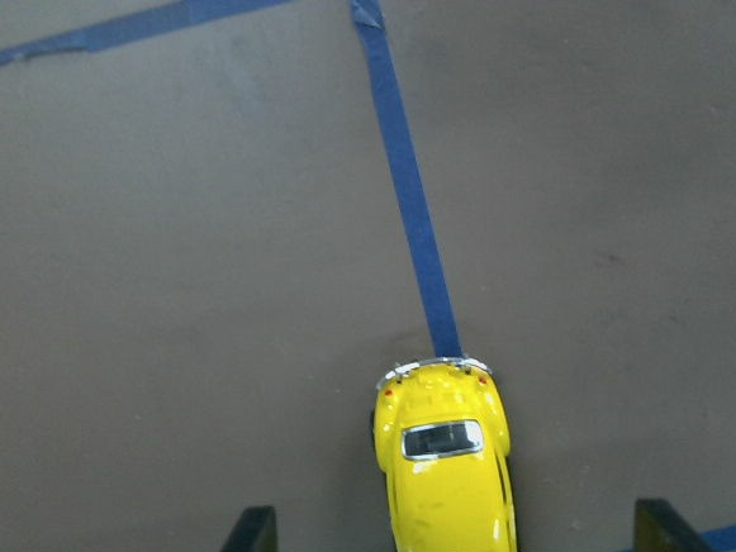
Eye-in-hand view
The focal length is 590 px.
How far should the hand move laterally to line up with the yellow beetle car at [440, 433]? Probably 0.2 centimeters left.
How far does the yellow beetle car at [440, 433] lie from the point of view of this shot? 19.0 centimeters, roughly.
